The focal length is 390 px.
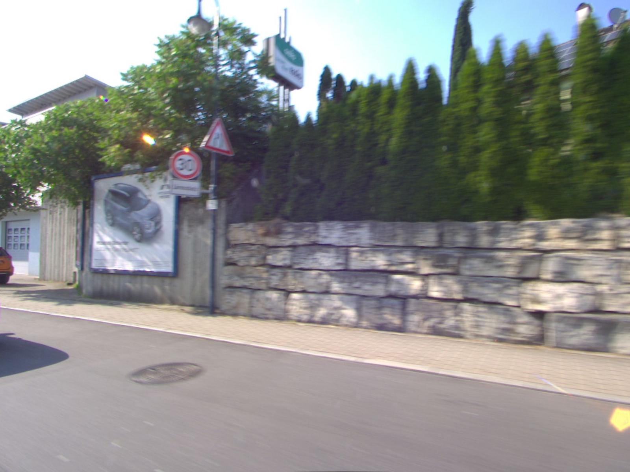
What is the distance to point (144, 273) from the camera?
34.7ft

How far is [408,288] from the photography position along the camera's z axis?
21.9 feet

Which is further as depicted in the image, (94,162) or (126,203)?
(94,162)

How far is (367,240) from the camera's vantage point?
7431mm

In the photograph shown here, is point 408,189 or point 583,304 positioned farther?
point 408,189

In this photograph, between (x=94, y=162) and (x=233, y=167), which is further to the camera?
(x=94, y=162)

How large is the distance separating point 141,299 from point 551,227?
9.85 metres

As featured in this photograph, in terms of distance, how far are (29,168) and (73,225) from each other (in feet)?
29.7

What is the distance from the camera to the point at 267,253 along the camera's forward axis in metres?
8.51

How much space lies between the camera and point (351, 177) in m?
7.89

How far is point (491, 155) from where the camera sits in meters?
6.54

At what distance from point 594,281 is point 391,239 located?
128 inches

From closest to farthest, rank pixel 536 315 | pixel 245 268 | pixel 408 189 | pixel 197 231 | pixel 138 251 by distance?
1. pixel 536 315
2. pixel 408 189
3. pixel 245 268
4. pixel 197 231
5. pixel 138 251

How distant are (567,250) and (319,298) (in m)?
4.28

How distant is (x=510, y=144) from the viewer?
6498mm

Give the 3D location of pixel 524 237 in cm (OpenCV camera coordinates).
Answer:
(339, 2, 603)

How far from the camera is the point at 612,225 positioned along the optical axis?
538 cm

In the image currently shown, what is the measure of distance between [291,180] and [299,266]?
1917 millimetres

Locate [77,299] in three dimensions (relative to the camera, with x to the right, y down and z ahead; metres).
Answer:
(-6.71, 1.75, 11.43)

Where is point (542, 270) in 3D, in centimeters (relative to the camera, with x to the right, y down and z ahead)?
(352, 52, 574)

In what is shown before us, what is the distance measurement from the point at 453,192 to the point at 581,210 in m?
2.00

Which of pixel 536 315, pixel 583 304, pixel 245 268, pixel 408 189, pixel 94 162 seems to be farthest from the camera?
pixel 94 162

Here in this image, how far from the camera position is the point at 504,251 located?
6182 millimetres
